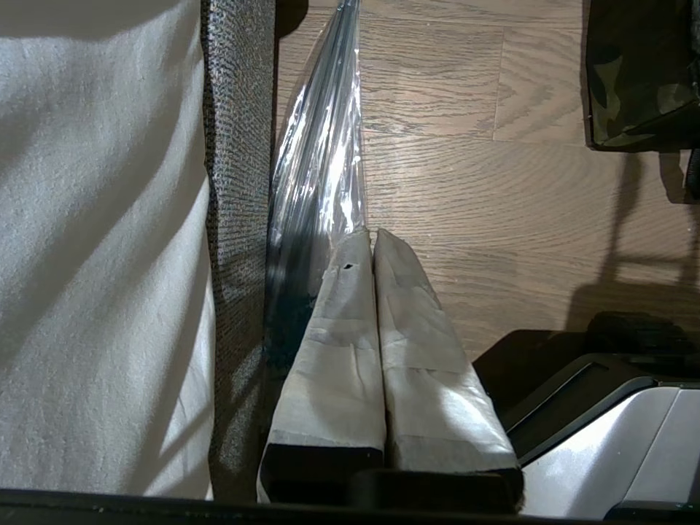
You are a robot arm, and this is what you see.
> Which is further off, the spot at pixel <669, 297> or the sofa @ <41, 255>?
the spot at pixel <669, 297>
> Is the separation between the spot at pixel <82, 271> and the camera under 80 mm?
no
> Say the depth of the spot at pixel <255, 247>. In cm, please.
approx. 40.1 cm
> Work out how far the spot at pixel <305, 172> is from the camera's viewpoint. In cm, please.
approx. 54.9 cm
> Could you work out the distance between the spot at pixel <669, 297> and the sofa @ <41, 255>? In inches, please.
approx. 27.4 in
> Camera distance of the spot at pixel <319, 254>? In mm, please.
approx. 538 mm
